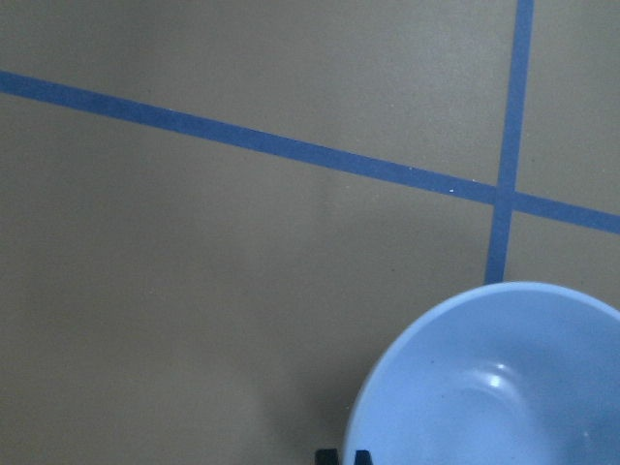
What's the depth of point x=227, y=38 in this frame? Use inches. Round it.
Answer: 9 in from the camera.
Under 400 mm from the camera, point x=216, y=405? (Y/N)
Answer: Y
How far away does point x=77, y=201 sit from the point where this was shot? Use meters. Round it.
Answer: 0.20 m from the camera.
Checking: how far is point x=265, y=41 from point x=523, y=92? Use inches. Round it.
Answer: Approximately 5 in.
